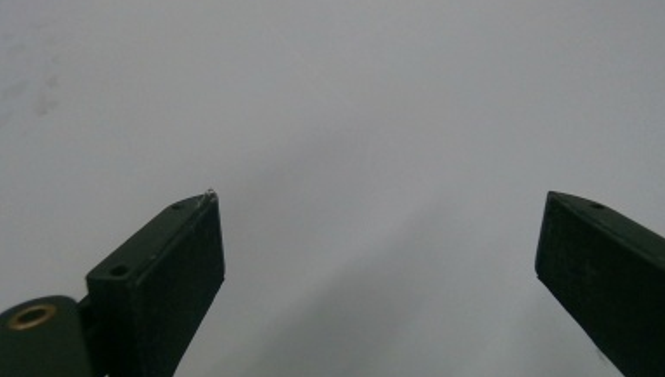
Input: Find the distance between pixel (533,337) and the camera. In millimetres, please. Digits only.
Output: 128
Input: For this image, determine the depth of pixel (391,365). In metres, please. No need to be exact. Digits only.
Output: 0.13
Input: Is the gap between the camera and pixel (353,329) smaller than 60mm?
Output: No.
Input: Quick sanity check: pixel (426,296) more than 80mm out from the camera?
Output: Yes.
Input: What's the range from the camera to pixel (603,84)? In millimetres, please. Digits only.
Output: 196
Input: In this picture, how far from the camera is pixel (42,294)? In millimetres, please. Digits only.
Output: 148
